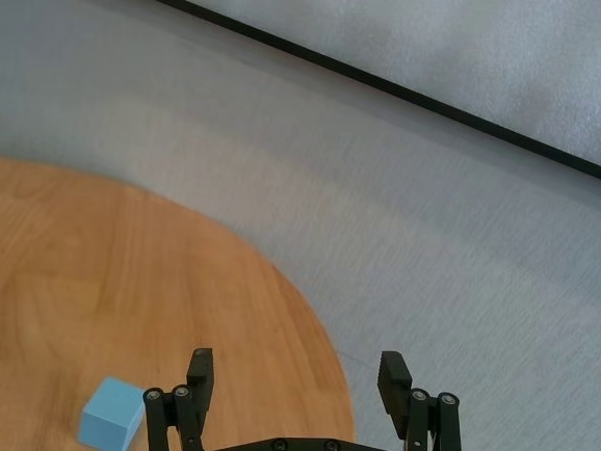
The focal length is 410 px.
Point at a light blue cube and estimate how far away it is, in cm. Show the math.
Location: (112, 415)
Opposite edges: (85, 405), (137, 426)
Span in pixels = sqrt((137 - 85)**2 + (426 - 405)**2) = 56 px
Physical span ~ 3.3 cm
Distance = focal length * physical span / span in pixels = 410 * 3.3 / 56 = 24.2 cm
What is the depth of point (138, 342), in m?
0.34
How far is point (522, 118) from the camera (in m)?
0.43
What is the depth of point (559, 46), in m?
0.40
